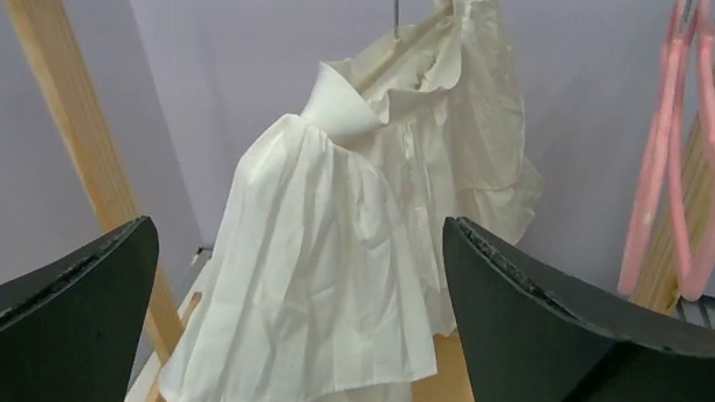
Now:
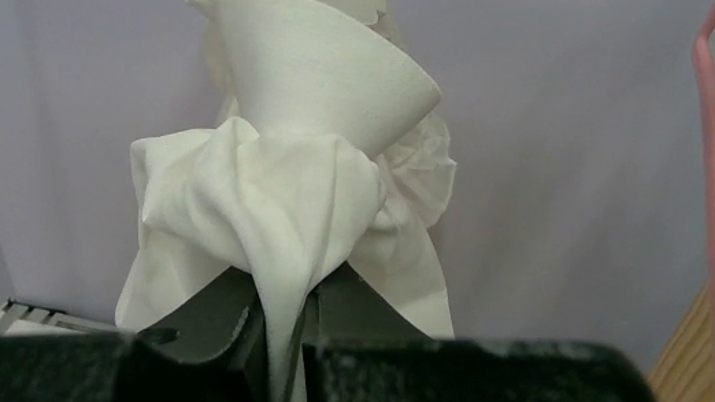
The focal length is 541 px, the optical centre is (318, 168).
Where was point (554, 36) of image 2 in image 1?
[606, 28]
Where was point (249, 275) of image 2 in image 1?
on the gripper
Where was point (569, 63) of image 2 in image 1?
[620, 47]
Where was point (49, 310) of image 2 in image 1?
hidden
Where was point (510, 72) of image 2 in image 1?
[574, 56]
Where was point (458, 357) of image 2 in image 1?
on the gripper
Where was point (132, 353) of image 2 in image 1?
on the gripper
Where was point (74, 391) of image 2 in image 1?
on the gripper
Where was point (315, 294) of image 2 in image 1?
on the gripper
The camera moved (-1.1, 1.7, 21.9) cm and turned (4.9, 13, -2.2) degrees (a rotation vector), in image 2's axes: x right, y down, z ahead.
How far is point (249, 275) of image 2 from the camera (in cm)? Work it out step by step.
Same point in image 1: it moves with the camera, so can't triangulate
Depth ≈ 10.1 cm
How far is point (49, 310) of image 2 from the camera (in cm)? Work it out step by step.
Same point in image 1: hidden, so can't triangulate
Depth ≈ 68.8 cm
